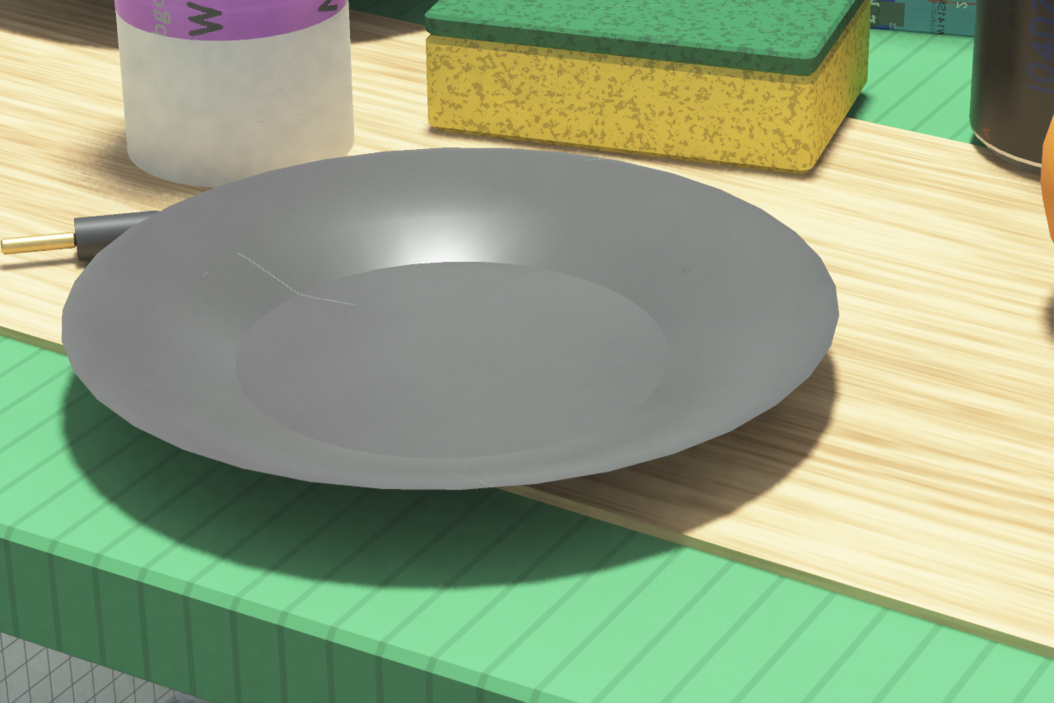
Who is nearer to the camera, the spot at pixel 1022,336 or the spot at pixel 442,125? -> spot at pixel 1022,336
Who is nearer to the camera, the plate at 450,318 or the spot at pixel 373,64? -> plate at 450,318
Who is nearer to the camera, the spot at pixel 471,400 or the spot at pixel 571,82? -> spot at pixel 471,400
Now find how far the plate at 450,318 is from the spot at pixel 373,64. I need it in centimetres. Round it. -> 17
